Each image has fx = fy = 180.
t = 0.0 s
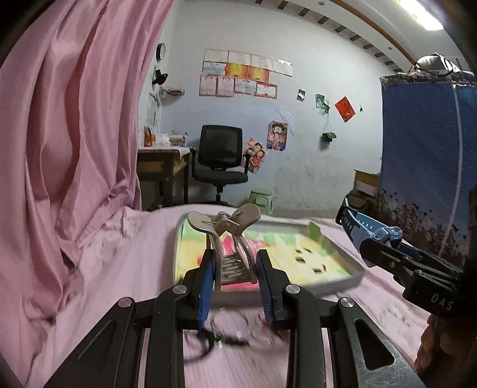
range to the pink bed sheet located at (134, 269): 0.25 metres
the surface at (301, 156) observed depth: 2.22 metres
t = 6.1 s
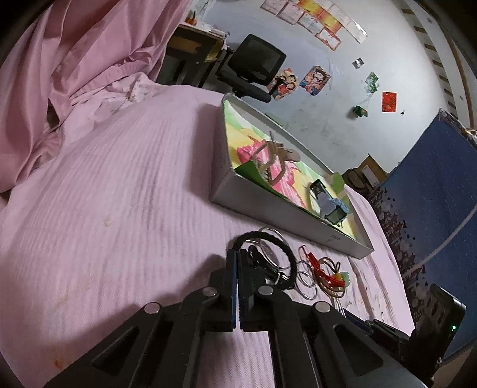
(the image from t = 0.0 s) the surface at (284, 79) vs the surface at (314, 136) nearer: the surface at (284, 79)
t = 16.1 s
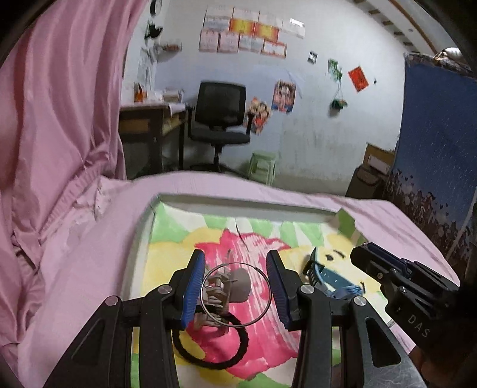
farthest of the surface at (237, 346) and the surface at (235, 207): the surface at (235, 207)
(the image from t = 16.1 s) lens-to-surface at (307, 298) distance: 0.07 metres
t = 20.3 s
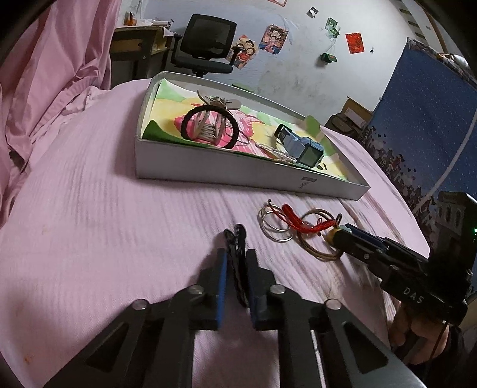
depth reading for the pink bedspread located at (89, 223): 0.09 metres
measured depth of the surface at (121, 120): 0.16 metres
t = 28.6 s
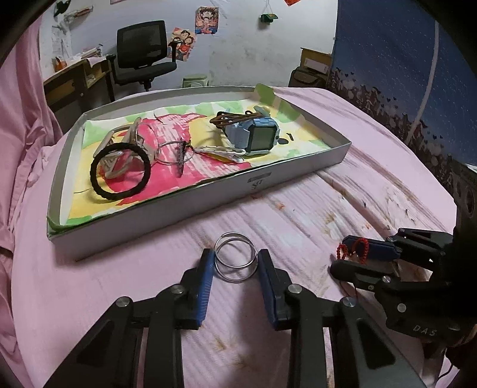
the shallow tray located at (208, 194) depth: 0.13 metres
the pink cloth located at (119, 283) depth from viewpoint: 0.09 metres
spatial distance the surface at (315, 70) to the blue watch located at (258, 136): 1.61 metres
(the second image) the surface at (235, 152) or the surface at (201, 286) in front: the surface at (201, 286)
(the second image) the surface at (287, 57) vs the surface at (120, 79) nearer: the surface at (120, 79)
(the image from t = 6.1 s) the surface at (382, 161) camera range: 2.31 metres
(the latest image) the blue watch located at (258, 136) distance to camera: 0.18 metres
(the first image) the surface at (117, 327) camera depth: 0.05 metres
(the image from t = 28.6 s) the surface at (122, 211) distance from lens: 0.09 metres
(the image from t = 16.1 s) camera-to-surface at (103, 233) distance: 0.21 metres
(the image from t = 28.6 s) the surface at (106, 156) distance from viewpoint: 0.13 metres
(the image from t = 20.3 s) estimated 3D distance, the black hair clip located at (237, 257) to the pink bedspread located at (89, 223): 0.10 metres
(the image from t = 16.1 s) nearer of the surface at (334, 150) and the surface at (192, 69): the surface at (192, 69)
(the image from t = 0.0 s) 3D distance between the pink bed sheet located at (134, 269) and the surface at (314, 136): 2.49 metres
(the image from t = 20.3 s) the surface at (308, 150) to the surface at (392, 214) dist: 0.30 metres
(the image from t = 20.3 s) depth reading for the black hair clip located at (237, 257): 0.11 metres
